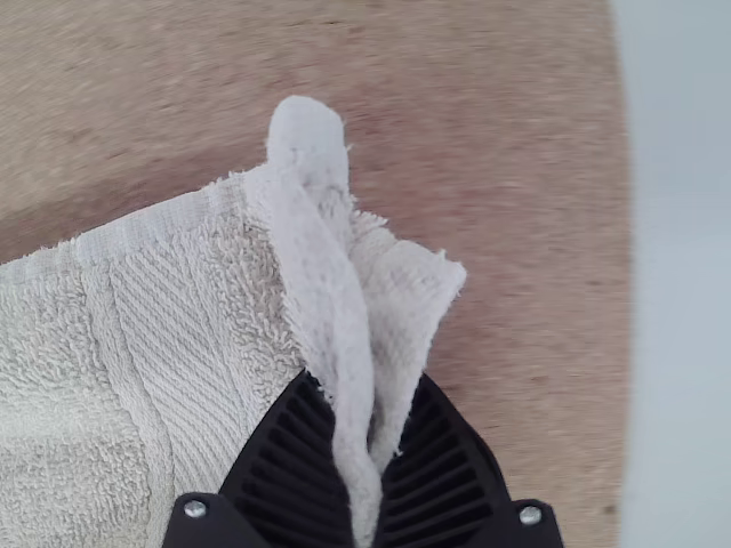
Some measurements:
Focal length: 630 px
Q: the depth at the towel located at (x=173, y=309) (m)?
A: It's about 0.128 m away.
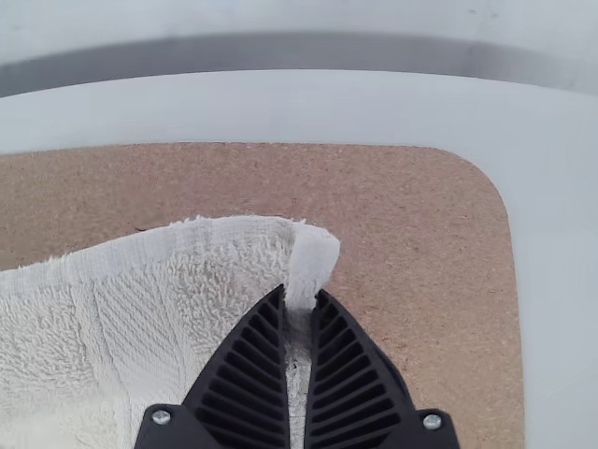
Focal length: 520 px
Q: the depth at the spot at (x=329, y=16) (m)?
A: It's about 0.560 m away.
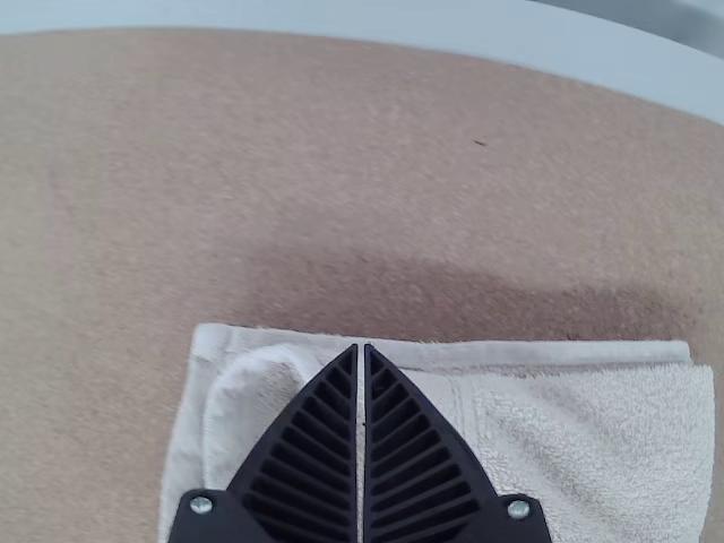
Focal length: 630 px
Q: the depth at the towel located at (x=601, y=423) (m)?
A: It's about 0.215 m away.
